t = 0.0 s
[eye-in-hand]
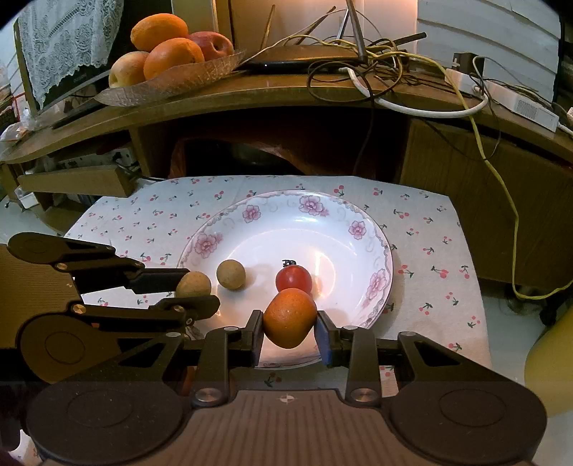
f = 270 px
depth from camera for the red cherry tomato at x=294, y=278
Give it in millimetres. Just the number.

201

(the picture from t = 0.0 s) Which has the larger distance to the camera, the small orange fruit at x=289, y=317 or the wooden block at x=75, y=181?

wooden block

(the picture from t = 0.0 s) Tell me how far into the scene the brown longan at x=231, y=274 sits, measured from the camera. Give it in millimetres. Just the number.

218

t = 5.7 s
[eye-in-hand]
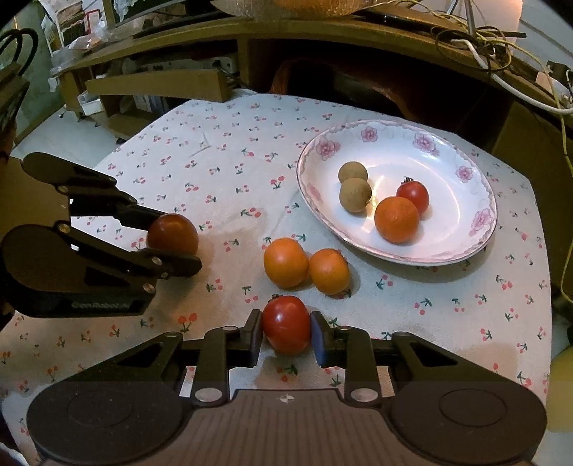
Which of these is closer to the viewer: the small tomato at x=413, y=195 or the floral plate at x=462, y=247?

floral plate

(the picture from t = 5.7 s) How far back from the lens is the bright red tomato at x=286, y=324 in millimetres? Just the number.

127

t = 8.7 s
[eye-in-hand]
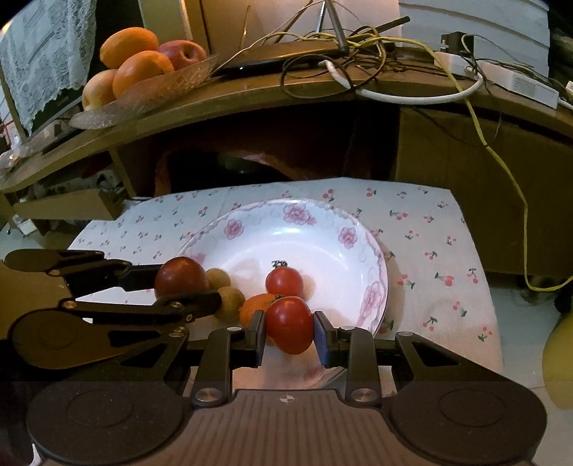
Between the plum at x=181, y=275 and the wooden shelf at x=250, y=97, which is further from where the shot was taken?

wooden shelf

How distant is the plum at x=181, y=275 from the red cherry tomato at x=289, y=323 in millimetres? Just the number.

85

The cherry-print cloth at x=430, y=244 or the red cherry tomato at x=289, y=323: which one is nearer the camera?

red cherry tomato

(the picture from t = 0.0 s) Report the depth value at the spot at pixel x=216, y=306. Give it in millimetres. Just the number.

179

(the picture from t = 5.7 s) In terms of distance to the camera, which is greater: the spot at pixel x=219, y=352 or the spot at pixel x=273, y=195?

spot at pixel x=273, y=195

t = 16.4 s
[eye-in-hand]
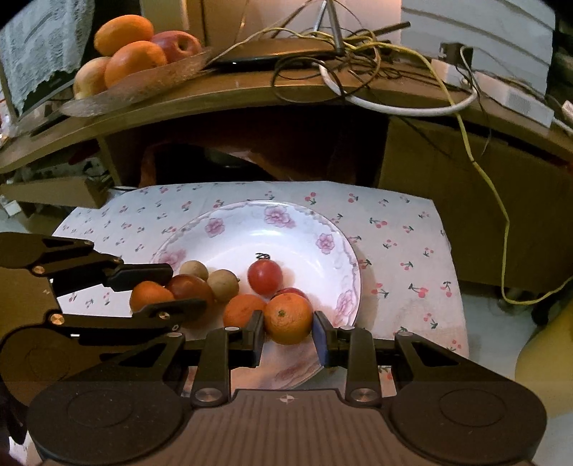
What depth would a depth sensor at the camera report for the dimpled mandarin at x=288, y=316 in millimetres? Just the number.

130

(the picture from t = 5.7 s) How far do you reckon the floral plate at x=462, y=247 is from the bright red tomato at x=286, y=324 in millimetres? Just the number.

142

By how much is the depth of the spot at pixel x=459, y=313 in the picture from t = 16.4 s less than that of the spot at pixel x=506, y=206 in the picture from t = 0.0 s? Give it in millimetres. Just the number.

79

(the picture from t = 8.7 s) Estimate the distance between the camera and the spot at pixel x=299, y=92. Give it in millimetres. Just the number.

228

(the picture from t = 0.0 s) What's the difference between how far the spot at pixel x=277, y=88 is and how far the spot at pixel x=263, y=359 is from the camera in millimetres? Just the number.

93

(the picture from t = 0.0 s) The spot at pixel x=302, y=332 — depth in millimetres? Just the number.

128

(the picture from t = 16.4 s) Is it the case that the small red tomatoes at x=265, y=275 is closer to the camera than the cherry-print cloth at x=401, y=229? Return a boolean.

True

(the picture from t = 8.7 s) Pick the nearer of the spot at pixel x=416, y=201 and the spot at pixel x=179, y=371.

spot at pixel x=179, y=371

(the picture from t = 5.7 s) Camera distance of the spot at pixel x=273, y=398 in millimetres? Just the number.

55

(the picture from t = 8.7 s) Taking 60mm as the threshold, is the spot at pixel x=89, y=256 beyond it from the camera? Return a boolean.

True

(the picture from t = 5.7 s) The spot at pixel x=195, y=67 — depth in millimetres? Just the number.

385

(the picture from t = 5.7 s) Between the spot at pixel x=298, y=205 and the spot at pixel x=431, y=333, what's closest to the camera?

spot at pixel x=431, y=333

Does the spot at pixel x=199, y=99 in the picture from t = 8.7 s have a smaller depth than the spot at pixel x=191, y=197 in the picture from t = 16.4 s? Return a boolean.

True

